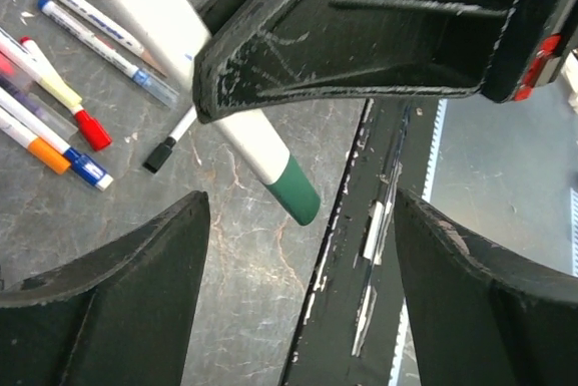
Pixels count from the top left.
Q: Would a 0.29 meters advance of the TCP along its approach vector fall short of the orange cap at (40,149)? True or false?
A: False
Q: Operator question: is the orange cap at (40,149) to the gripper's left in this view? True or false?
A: True
